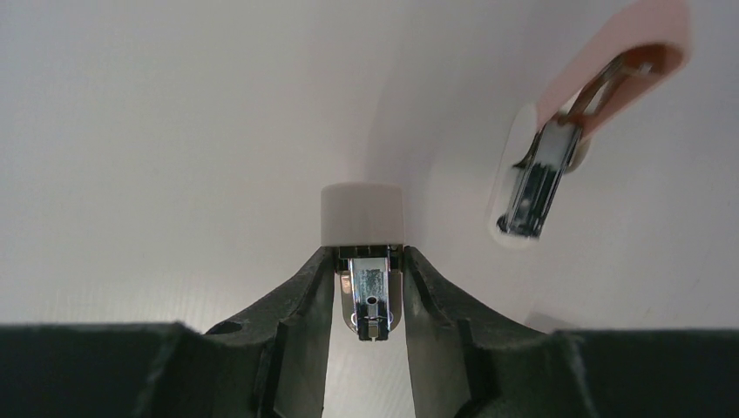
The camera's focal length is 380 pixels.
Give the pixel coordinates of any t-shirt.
can't see any t-shirt
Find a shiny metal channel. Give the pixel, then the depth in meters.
(370,283), 0.15 metres
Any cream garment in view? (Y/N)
N
